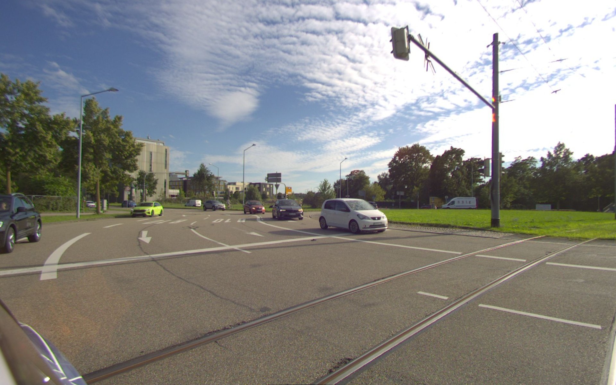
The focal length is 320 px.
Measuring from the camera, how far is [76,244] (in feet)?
34.7

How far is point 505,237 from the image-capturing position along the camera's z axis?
1159cm

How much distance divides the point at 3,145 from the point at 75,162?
895 centimetres

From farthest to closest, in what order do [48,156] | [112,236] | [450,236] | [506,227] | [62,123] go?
[48,156], [62,123], [506,227], [112,236], [450,236]

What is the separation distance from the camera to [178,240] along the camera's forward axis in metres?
11.5

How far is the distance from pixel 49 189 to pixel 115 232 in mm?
33298

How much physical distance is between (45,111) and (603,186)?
2995 inches

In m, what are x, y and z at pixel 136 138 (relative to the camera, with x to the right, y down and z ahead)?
(-17.25, -5.29, 33.10)

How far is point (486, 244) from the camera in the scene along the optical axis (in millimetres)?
10051

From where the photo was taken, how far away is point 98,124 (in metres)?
28.1

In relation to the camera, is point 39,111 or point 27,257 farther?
point 39,111

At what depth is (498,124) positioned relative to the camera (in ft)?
46.8

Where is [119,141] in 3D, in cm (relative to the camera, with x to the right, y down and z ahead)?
(-1692, -445, 2944)

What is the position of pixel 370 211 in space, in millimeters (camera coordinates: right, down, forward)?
(2993, 887, 14229)

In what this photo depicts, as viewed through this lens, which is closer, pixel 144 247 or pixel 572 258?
pixel 572 258

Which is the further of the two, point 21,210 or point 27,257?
point 21,210

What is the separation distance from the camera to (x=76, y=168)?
88.9 feet

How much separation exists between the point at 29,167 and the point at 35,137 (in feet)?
13.1

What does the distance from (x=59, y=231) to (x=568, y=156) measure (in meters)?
75.1

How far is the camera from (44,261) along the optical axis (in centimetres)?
758

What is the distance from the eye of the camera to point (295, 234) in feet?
44.3

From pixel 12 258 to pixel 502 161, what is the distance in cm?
1783

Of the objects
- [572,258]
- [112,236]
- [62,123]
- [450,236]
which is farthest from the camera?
[62,123]
